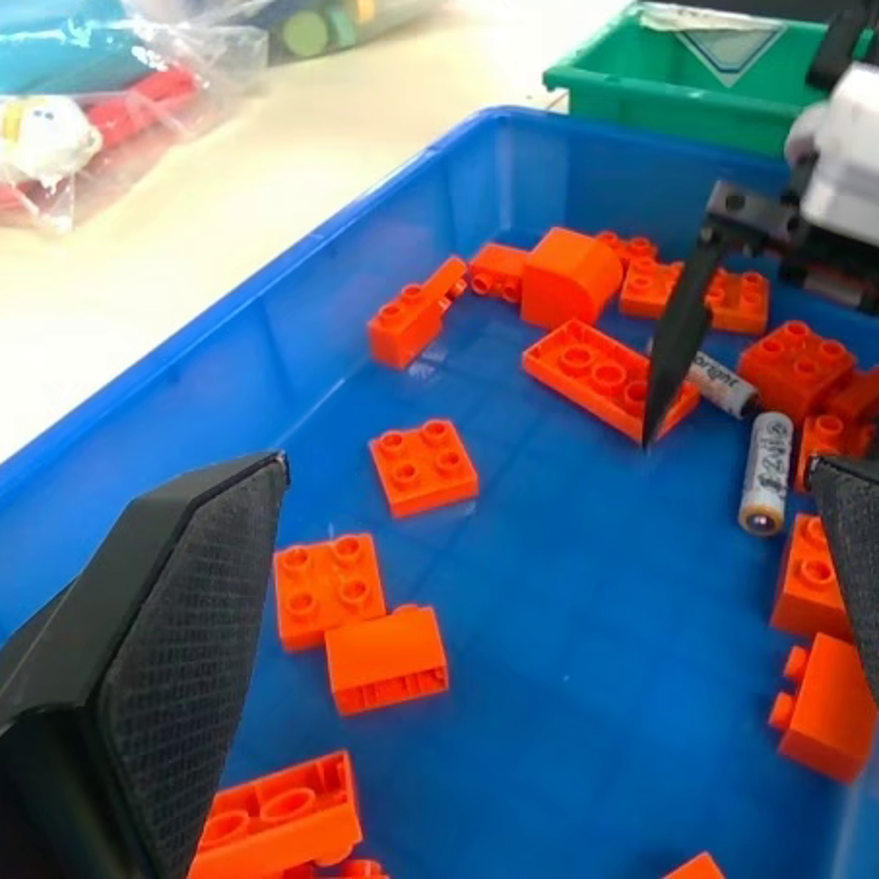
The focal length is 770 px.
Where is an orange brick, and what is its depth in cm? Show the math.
Position in the image: (387, 660)
Endpoints: (331, 672), (442, 644)
Span in the image = sqrt((442 - 331)**2 + (672 - 644)**2) = 114 px
Actual span ~ 3.0 cm
Depth = focal length * actual span / span in the image = 770 * 3.0 / 114 = 20.3 cm
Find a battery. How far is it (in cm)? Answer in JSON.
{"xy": [765, 486], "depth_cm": 23.8}
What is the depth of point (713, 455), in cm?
26.6
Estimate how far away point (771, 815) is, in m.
0.18
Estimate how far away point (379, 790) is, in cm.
19.2
